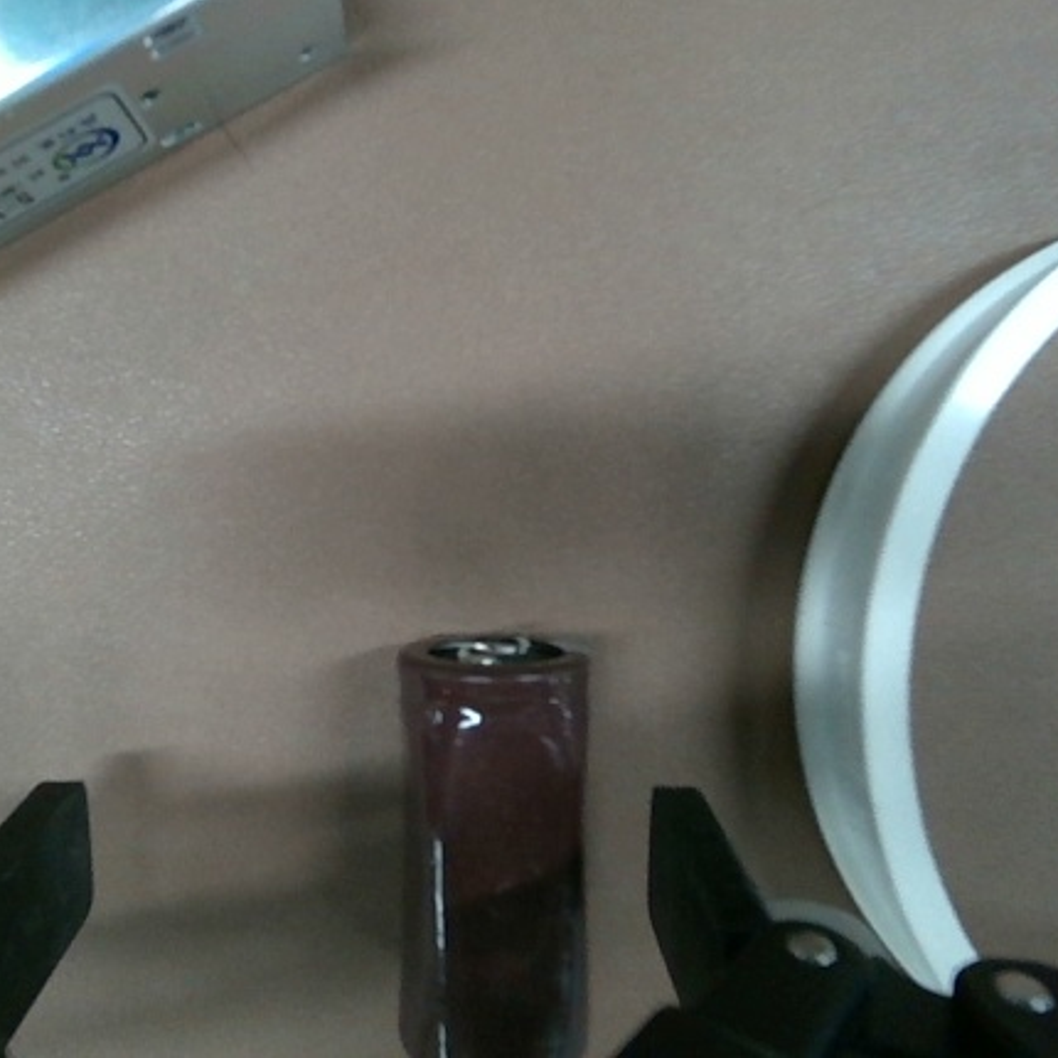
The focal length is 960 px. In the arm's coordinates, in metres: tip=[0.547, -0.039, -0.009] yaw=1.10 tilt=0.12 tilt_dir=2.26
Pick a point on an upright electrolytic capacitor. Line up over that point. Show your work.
Upright electrolytic capacitor: at (493, 840)
Spot straight below the gripper: (368, 838)
Offset right in the image ≈ 0.019 m
Offset up in the image ≈ 0.009 m
Image right, in the arm's axes = (cos(yaw), sin(yaw)) = (cos(1.10), sin(1.10)) = (0.454, 0.891)
Image up, in the arm's axes = (-sin(yaw), cos(yaw)) = (-0.891, 0.454)
Move = offset right × image right + offset up × image up = 0.019 × (0.454, 0.891) + 0.009 × (-0.891, 0.454) = (0.001, 0.021) m
Target = tip + move = (0.547, -0.039) + (0.001, 0.021) = (0.548, -0.018) m
Distance to move = √(0.001² + 0.021²) = 0.021 m
Lined up before the move (within 0.02 m)? 0.021 ≥ 0.02, so no
